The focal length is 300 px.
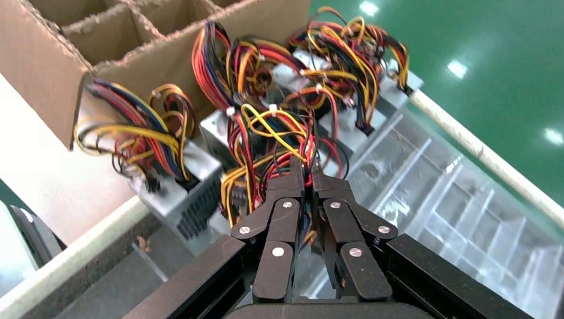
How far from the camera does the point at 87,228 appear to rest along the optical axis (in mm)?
513

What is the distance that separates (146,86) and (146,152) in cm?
12.1

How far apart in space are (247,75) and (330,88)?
11.6 cm

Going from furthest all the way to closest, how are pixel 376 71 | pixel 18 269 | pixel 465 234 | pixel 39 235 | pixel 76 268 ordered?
pixel 39 235 → pixel 18 269 → pixel 465 234 → pixel 376 71 → pixel 76 268

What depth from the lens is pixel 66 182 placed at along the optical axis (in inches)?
21.10

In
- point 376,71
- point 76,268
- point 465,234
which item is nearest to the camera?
point 76,268

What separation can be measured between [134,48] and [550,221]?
0.831 m

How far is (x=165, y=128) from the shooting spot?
0.293 m

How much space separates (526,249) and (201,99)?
25.91 inches

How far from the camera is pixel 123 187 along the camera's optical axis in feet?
1.805

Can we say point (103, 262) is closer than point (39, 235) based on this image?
Yes

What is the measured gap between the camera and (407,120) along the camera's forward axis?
24.84 inches

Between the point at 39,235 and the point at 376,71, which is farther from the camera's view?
the point at 39,235

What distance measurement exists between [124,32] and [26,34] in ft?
0.350

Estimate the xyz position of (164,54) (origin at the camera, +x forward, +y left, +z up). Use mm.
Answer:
(377, 148, 133)

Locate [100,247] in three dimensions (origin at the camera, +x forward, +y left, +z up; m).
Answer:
(0.373, 0.229, -0.111)

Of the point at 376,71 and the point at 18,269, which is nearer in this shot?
the point at 376,71

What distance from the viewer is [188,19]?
0.480m

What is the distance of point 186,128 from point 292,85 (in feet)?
0.579

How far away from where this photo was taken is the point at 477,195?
589mm

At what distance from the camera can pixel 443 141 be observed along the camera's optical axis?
0.624 meters

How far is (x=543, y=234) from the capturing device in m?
0.576

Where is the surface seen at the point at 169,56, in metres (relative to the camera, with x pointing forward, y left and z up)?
(0.385, 0.145, 0.132)
